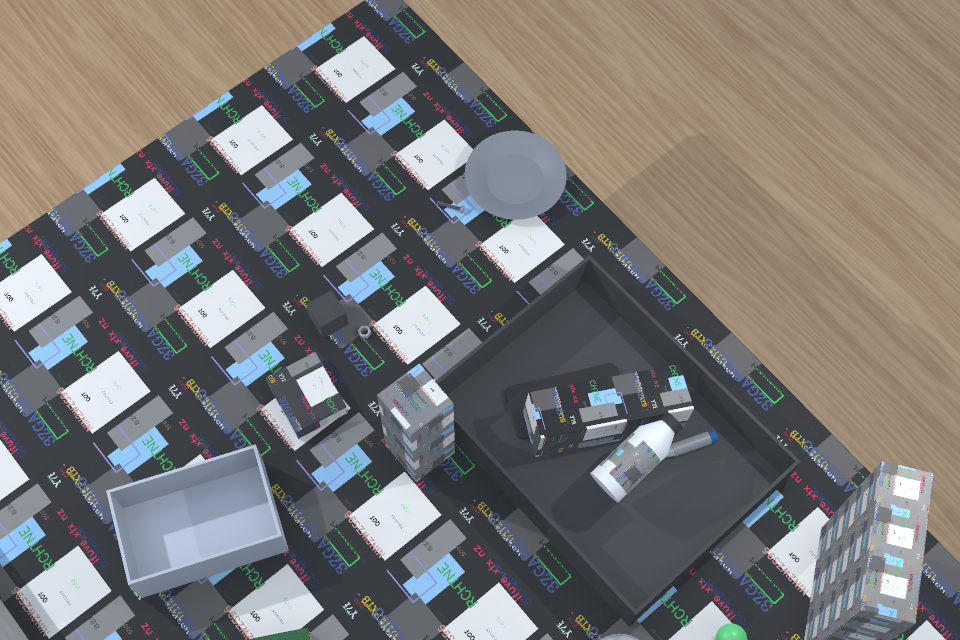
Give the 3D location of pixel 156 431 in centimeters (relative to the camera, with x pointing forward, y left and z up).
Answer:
(187.5, 44.2, -15.2)

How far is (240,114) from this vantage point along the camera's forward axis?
207.8 cm

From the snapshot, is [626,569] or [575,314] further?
[575,314]

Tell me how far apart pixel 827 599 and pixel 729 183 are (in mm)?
1244

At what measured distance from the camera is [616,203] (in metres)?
2.74

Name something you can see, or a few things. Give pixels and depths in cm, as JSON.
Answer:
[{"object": "plate", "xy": [515, 175], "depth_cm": 203.5}, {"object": "block", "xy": [327, 314], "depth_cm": 190.2}]

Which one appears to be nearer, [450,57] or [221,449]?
[221,449]

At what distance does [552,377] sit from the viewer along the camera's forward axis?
6.232 feet

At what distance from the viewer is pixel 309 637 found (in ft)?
5.69

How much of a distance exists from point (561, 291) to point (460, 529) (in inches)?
14.19

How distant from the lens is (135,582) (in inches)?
67.52

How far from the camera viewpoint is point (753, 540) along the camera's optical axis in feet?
5.97

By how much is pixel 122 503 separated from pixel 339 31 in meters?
0.81

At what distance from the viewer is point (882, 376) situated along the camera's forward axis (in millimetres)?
2595

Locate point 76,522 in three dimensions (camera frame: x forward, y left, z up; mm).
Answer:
(1823, 535, -269)

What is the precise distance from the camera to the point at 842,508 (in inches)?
67.70

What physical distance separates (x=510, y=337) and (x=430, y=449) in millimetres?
223

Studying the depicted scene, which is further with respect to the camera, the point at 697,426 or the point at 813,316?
the point at 813,316
